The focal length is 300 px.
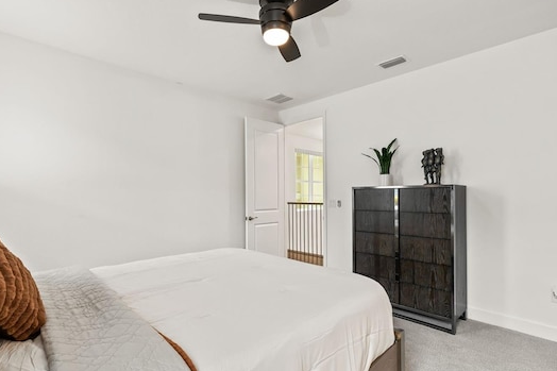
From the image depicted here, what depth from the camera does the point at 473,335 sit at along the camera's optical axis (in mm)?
2649

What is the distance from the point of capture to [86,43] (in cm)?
268

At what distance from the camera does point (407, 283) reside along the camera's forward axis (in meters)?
3.01

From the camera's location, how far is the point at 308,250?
20.2 feet

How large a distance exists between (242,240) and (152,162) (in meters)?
1.65

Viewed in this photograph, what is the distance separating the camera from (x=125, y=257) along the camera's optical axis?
3155 mm

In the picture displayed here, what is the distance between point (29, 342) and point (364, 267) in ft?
9.97

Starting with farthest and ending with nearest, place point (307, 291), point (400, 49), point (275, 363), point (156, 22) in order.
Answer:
point (400, 49) → point (156, 22) → point (307, 291) → point (275, 363)

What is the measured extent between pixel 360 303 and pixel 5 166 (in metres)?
3.00

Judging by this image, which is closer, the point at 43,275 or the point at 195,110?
the point at 43,275

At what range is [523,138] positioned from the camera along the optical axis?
2794 millimetres

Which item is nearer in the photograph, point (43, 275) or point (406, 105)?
point (43, 275)

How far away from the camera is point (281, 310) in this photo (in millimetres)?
1308

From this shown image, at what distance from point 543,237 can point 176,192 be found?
366 cm

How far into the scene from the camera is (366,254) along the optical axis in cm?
337

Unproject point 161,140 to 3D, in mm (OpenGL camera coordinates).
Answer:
(-1379, 518, -3491)

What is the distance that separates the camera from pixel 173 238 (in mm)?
3539

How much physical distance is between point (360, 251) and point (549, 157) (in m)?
1.85

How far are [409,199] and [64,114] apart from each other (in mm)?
3445

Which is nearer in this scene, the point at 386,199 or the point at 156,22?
the point at 156,22

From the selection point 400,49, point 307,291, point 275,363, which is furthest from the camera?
point 400,49

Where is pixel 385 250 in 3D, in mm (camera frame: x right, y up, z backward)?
(1123, -690, -3203)

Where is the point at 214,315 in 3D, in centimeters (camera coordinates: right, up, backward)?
(-28, -55, -126)
